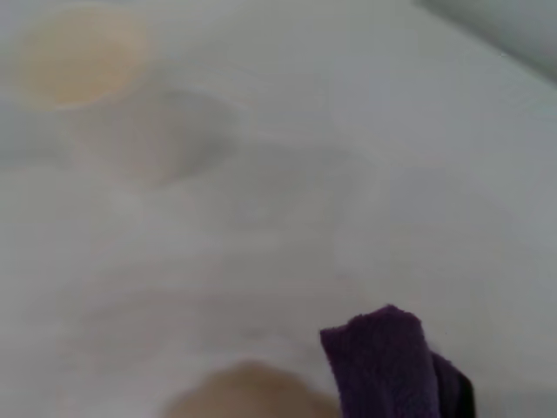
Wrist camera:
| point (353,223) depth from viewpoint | 29.8 cm. |
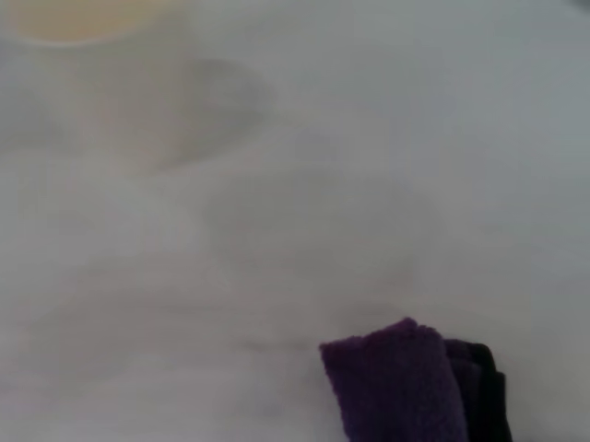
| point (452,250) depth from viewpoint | 24.1 cm. |
